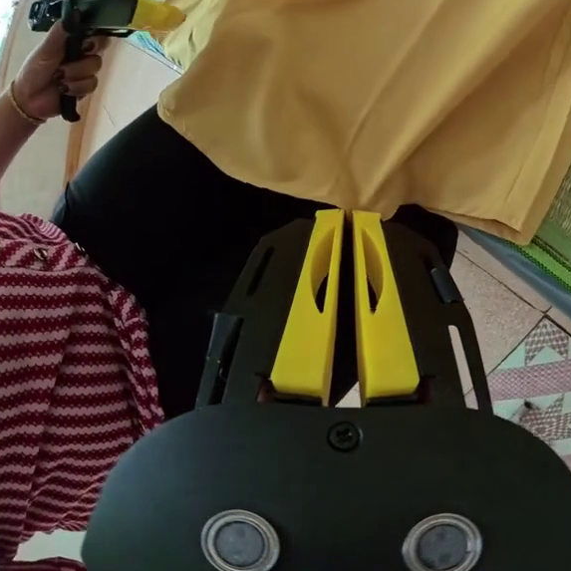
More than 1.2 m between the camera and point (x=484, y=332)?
Nope.
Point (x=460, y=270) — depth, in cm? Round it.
Estimated at 73 cm.
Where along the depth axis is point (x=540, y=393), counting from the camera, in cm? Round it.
Estimated at 72 cm.
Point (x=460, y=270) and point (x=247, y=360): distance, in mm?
Looks like 847 mm.
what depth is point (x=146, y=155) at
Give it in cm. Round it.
Around 30 cm.
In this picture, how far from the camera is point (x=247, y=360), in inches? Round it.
About 3 in.
